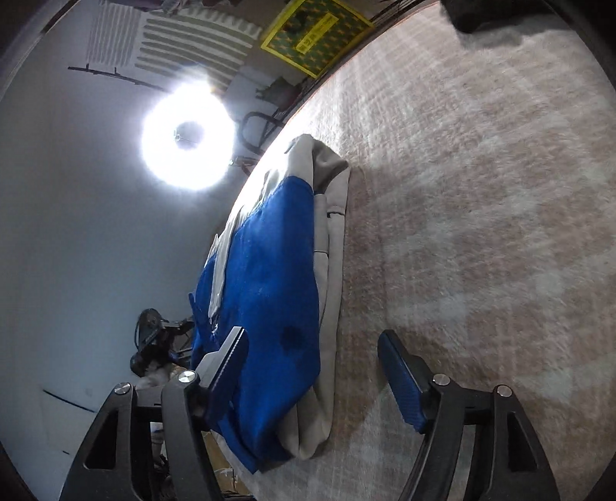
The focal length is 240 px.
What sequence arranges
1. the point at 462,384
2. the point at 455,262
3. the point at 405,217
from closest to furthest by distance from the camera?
the point at 462,384, the point at 455,262, the point at 405,217

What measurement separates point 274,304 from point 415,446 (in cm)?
11.0

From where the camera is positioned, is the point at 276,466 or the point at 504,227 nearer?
the point at 504,227

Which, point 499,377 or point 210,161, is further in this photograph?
point 210,161

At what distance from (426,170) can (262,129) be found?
1.219 meters

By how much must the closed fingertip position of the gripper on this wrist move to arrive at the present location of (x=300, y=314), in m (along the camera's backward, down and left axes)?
(-0.004, -0.010, 0.007)

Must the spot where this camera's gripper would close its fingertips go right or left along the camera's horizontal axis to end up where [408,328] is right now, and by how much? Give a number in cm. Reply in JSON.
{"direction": "right", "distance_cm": 4.8}

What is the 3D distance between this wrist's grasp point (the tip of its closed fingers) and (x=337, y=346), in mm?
28

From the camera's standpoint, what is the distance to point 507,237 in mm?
77

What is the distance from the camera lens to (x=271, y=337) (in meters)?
0.134

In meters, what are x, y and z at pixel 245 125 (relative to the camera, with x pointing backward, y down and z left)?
(-1.039, -0.739, 0.339)

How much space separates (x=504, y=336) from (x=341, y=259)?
0.117 meters

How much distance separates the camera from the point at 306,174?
167mm

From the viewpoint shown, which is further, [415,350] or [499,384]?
[415,350]

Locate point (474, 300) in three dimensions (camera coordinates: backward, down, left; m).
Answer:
(-0.085, 0.014, -0.071)

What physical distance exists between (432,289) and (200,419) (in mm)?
113

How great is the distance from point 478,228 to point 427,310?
0.047 meters

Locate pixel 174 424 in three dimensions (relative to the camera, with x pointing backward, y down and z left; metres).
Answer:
(-0.049, 0.046, 0.040)

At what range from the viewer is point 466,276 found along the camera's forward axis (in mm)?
91

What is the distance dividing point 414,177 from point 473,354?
0.354 feet

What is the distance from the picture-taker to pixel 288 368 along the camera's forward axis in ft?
0.402

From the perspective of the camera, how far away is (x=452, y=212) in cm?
10.4

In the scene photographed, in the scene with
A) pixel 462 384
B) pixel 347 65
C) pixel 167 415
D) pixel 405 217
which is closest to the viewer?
pixel 167 415

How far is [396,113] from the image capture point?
0.159 m

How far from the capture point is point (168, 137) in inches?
21.31

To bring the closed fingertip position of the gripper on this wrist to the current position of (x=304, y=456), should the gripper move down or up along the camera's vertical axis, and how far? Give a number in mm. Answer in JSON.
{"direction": "down", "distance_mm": 84}

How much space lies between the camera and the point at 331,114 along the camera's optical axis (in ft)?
0.869
